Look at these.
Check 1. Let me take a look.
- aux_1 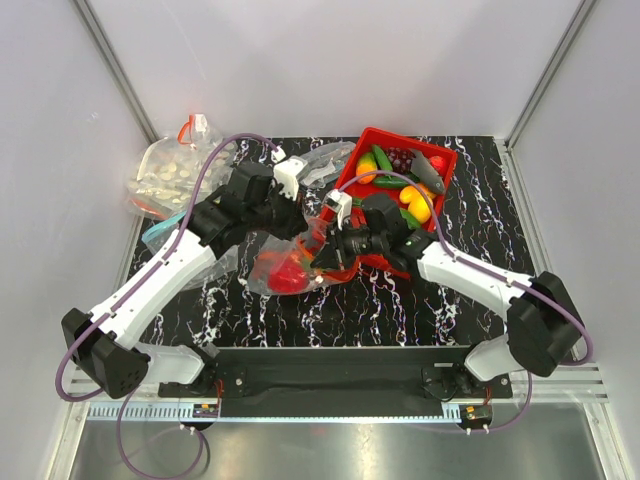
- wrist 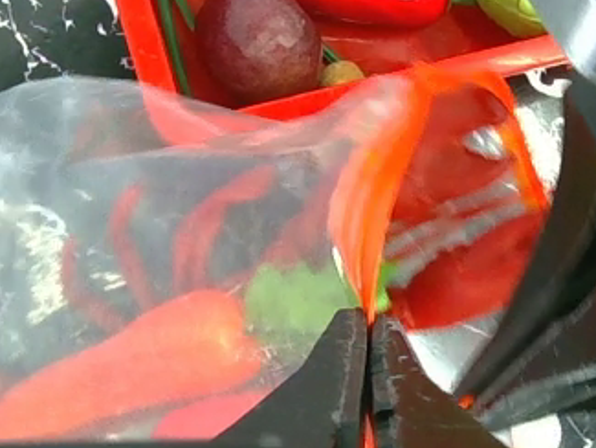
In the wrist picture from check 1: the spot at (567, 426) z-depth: 0.401 meters
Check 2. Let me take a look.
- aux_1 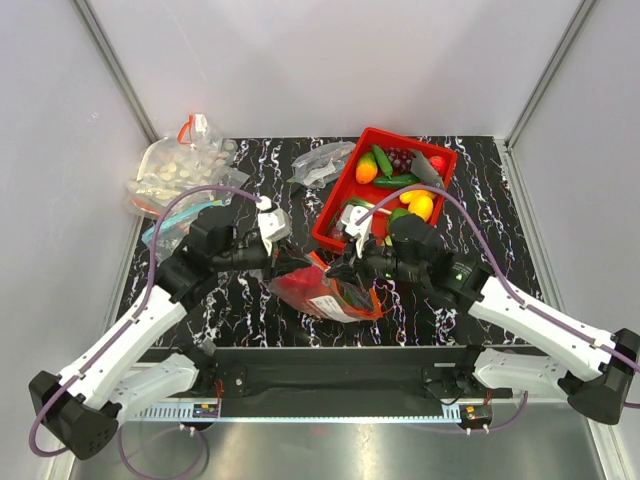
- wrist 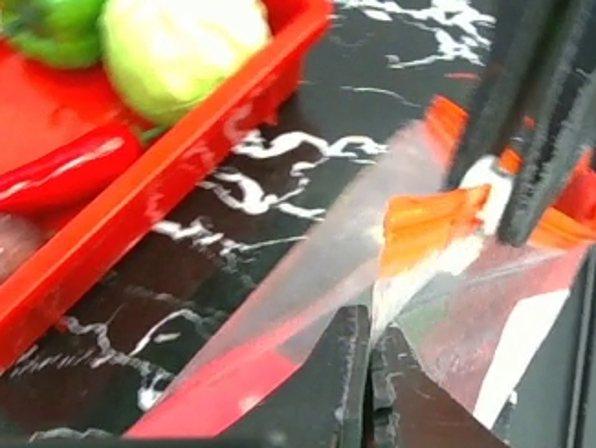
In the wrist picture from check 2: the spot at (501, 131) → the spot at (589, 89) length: 0.020 meters
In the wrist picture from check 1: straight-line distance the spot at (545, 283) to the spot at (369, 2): 0.232 meters
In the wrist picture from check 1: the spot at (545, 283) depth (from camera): 0.172 meters
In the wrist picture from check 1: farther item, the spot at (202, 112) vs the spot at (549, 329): the spot at (202, 112)
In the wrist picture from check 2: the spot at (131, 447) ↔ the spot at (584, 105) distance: 0.119 meters
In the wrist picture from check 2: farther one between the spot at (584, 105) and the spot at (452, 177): the spot at (452, 177)
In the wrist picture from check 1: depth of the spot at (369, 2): 0.365 meters
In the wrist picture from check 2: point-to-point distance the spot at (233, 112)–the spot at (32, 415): 0.194 meters
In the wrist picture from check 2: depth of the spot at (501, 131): 0.143 meters
